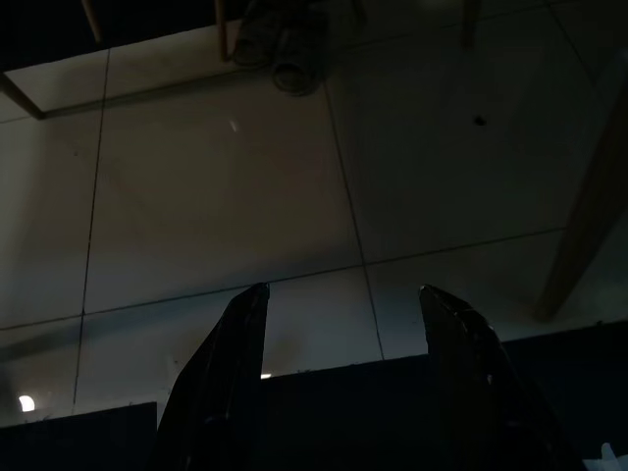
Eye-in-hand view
Relative to the camera, the tiled floor at pixel (216, 186) sits at a depth of 86.9 cm.
Of the spot at pixel (81, 388) and the spot at pixel (488, 143), the one sitting further away is the spot at pixel (488, 143).
In this image, the depth of the spot at pixel (345, 224) is roughly 82.0 cm.
A string stretched from the spot at pixel (345, 224) to the spot at pixel (488, 143) would measure 35.9 cm.
In this image, the depth of the spot at pixel (77, 188) is roughly 89.0 cm.
